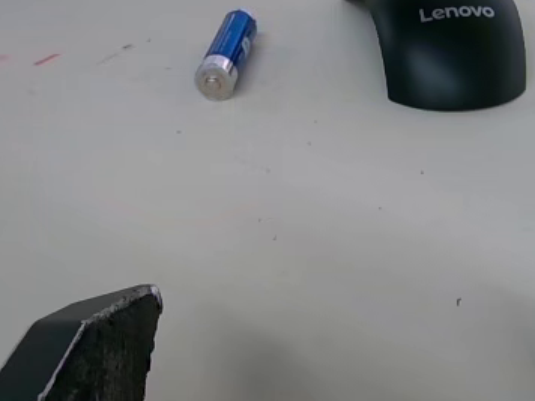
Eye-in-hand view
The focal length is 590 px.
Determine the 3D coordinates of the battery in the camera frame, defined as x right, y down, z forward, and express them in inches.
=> [-1.1, -2.9, 8.0]
